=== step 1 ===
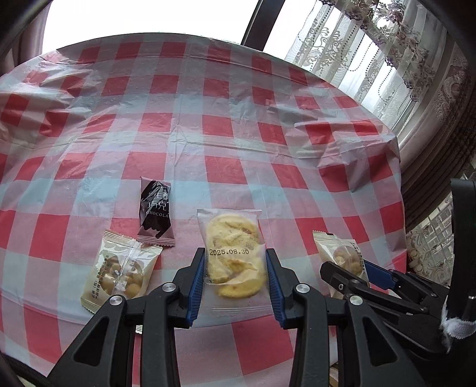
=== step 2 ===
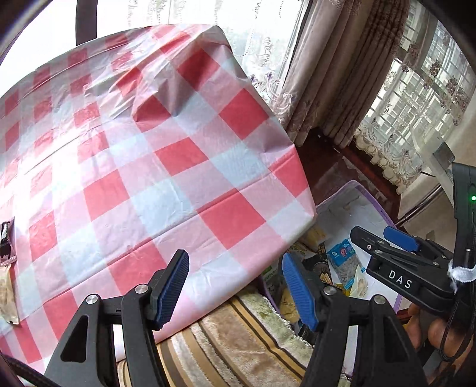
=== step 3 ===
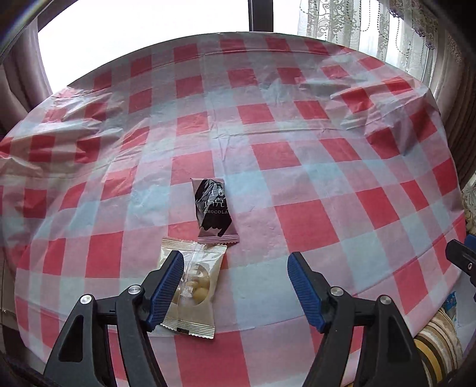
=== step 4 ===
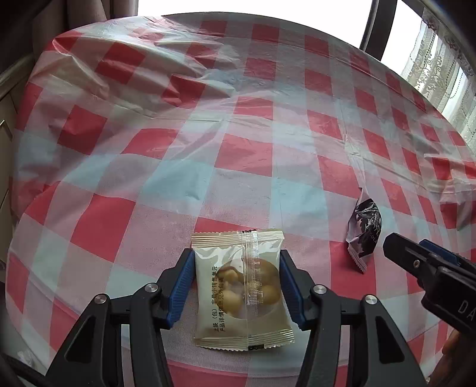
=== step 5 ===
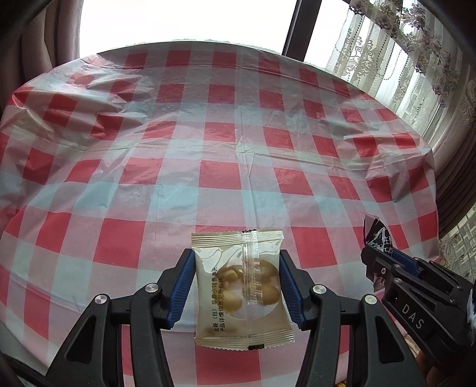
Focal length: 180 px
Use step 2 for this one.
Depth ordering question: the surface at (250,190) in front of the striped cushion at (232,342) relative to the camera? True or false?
False

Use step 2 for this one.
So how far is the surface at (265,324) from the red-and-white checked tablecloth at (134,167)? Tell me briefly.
It's about 23.2 cm.

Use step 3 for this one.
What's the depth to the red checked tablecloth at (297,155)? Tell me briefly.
Maybe 23.8 cm.

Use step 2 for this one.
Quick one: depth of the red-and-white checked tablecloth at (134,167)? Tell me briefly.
That's 21.0 cm.

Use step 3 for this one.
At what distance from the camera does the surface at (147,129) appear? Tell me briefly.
Its depth is about 29.7 cm.

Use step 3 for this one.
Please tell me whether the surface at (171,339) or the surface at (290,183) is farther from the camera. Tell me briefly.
The surface at (290,183) is further away.

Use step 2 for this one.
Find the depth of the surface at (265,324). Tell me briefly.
13.3 cm, roughly.

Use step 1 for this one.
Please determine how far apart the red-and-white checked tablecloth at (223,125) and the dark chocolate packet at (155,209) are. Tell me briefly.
About 22.4 cm apart.

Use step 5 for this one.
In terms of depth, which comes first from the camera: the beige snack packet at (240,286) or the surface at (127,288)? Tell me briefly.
Going with the beige snack packet at (240,286).

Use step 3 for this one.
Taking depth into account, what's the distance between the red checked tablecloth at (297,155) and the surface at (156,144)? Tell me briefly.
About 22.3 cm.

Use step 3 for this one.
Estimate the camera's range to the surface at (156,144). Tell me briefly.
It's 27.2 cm away.

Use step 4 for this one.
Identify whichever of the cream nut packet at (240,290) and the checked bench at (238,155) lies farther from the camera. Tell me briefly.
The checked bench is the farther one.

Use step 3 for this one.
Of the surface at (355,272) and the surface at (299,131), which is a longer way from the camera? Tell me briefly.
The surface at (299,131).

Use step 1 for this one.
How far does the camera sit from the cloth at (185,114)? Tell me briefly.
Maybe 30.2 cm.

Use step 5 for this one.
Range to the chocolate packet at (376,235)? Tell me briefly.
Its depth is about 14.1 cm.

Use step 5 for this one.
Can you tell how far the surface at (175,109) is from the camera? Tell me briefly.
About 32.5 cm from the camera.

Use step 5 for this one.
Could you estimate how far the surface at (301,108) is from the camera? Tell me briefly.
Close to 37.0 cm.

